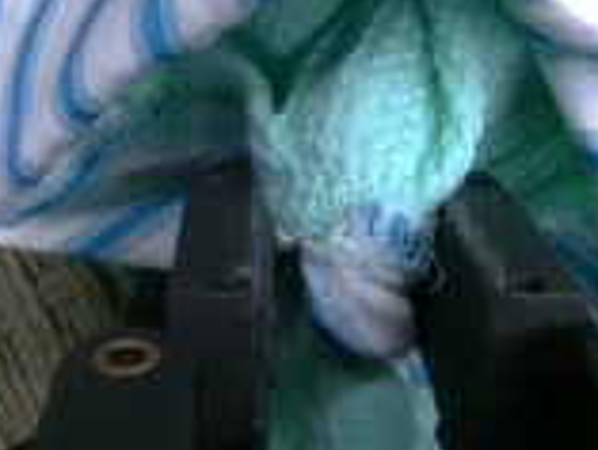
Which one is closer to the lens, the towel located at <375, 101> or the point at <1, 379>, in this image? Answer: The towel located at <375, 101> is the nearer one.
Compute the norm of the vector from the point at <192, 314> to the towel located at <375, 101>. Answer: Looks like 3.2 cm.
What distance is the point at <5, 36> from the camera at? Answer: 9.5 cm or so.
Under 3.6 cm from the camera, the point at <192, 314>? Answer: No.
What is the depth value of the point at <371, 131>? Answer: Its depth is about 9.1 cm.
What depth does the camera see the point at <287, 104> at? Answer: That's 9.5 cm.
